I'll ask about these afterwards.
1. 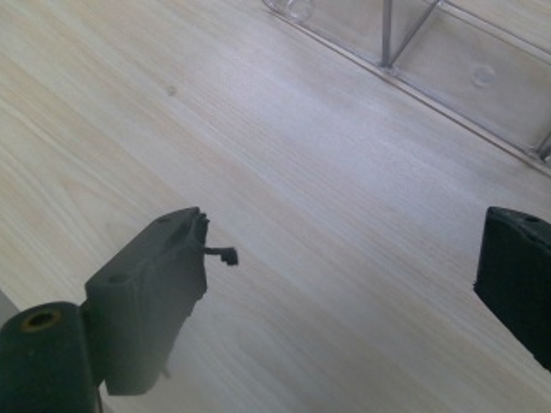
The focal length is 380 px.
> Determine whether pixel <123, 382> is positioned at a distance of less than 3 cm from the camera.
no
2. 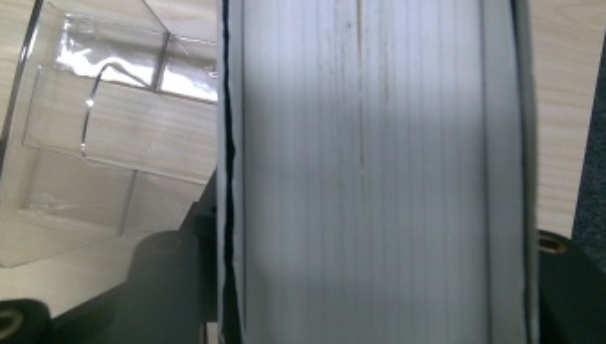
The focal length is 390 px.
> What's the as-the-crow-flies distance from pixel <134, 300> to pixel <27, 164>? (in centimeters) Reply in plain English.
Somewhere around 25.6 cm.
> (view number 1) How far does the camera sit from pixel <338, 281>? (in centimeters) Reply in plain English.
Close to 17.4 cm.
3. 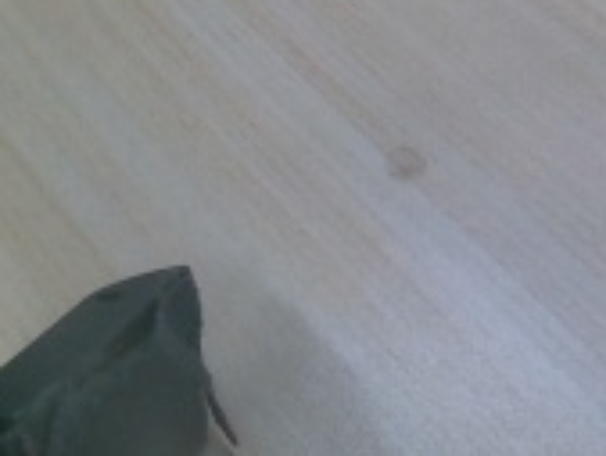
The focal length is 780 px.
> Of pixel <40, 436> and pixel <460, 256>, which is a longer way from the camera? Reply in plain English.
Farther: pixel <460, 256>
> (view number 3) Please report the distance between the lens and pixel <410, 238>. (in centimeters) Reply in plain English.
It's roughly 11.3 cm from the lens.
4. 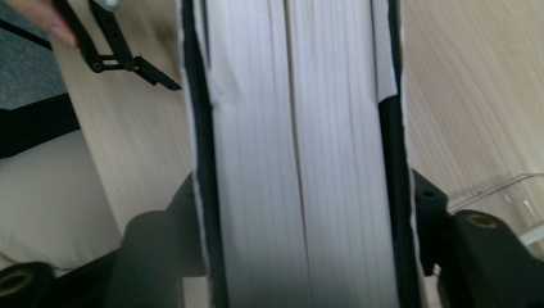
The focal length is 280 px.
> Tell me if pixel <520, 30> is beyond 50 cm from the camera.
no
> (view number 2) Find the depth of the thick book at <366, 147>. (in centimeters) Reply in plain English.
Roughly 6.0 cm.
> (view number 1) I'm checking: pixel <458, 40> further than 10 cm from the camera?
yes
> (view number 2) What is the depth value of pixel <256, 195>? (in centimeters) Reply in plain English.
Roughly 6.2 cm.
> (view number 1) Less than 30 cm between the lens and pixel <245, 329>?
yes
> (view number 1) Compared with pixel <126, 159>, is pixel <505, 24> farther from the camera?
no
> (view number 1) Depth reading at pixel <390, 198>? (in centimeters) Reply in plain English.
Roughly 17.3 cm.
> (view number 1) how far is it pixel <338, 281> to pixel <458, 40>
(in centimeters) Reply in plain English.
About 13.0 cm, straight-line.
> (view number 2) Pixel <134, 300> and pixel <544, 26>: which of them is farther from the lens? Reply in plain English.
Pixel <544, 26>, I'd say.
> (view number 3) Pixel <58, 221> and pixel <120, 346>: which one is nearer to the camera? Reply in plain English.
It looks like pixel <120, 346> is nearer.
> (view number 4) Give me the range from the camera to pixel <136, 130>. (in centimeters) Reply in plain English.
It's about 27.3 cm away.
